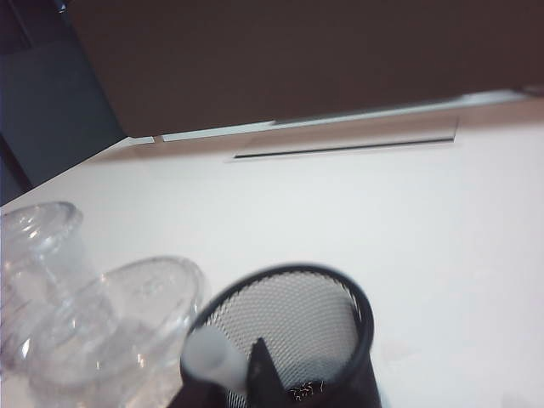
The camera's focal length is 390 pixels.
[INFO] farther from lens, the holder at (x=361, y=310) or the spot at pixel (x=298, y=305): spot at pixel (x=298, y=305)
